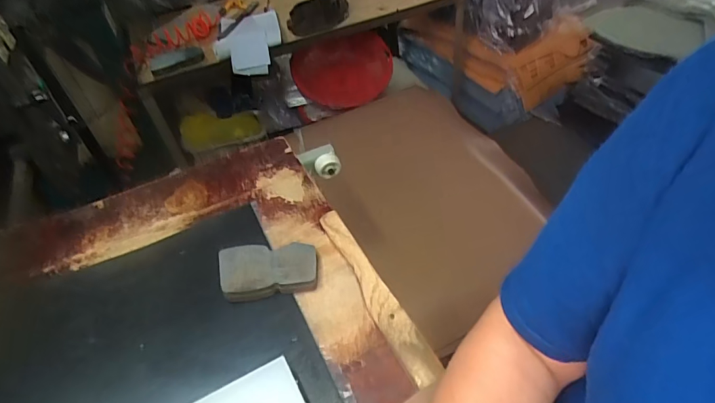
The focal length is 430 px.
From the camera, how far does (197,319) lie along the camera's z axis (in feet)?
1.675

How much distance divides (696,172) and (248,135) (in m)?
1.698

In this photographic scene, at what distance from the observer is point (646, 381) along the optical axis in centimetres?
21.7

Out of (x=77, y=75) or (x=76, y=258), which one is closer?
(x=76, y=258)

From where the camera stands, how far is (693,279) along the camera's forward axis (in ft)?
0.671

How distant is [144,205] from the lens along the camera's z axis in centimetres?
67.2

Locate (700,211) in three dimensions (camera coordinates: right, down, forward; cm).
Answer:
(16.1, 0.5, 20.4)

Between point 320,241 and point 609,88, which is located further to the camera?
point 609,88

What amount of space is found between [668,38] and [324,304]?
1591mm

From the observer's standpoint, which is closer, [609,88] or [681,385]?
[681,385]

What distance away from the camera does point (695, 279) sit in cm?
20.4

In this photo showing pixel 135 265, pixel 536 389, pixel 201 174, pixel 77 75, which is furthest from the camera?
pixel 77 75

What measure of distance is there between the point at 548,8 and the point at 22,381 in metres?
2.042

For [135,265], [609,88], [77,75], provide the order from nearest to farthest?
[135,265]
[77,75]
[609,88]

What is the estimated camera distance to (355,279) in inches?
21.44

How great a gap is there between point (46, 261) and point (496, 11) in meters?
1.876

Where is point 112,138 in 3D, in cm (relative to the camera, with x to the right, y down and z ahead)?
(-85.7, -22.1, 151.8)

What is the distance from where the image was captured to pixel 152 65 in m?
1.498

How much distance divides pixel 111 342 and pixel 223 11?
4.689 feet

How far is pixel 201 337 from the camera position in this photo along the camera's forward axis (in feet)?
1.611

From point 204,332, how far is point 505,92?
1694 mm

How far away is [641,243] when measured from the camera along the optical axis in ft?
0.753

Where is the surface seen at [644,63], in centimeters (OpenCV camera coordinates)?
(101.2, -48.7, 153.1)
